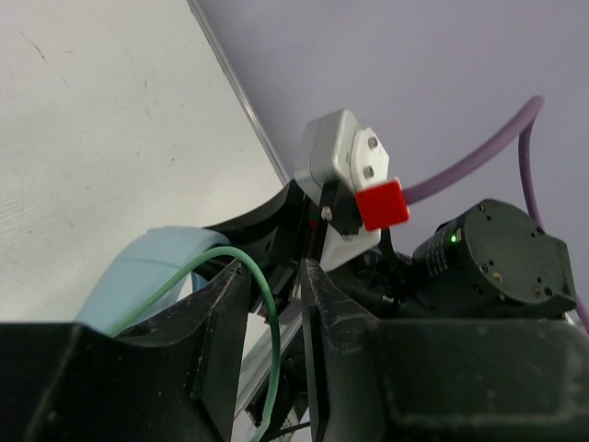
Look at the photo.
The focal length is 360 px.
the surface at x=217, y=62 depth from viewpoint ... 61.7 cm
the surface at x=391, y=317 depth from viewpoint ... 23.7 cm
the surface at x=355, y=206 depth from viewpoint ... 16.1 cm
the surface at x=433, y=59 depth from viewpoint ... 52.8 cm
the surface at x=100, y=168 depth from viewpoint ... 42.8 cm
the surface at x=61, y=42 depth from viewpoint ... 42.1 cm
